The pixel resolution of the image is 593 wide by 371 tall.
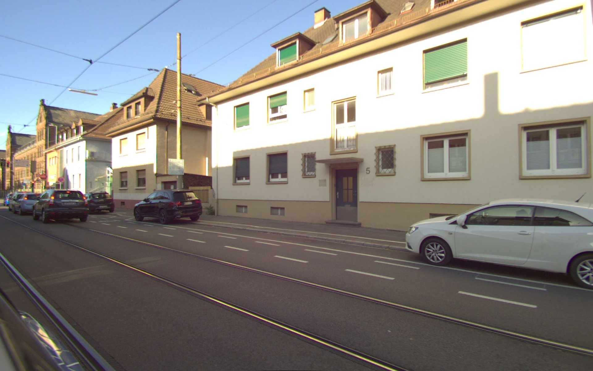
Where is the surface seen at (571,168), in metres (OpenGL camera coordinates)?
(7.41, 0.42, -8.18)

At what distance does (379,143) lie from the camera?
11.5 m

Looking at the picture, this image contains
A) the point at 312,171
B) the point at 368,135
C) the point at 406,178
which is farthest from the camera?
the point at 312,171

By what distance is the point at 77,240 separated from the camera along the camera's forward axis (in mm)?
9869

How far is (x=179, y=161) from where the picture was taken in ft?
66.9

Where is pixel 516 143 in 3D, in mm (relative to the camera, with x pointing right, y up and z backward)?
(6361, 1115, -8718)

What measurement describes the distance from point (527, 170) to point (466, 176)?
1.53m

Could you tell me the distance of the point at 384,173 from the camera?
452 inches

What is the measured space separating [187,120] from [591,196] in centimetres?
2455

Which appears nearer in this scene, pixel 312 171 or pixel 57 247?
pixel 57 247

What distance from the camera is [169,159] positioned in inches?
956

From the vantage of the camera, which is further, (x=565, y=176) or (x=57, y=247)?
(x=57, y=247)

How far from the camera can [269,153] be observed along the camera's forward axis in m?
15.2

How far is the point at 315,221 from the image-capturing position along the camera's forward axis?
1335 centimetres

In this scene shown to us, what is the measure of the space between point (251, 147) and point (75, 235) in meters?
8.48

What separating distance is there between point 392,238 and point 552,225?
15.9 ft

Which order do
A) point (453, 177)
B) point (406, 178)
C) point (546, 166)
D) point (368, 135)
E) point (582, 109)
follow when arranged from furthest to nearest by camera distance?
point (368, 135) > point (406, 178) > point (453, 177) > point (546, 166) > point (582, 109)

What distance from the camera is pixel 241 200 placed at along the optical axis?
16.7 m

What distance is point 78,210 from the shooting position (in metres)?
15.4

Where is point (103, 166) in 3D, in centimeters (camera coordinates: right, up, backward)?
(-2232, 205, -3646)

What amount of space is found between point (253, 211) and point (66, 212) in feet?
29.6

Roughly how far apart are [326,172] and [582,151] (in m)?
7.84

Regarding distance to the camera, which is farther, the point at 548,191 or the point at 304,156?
the point at 304,156
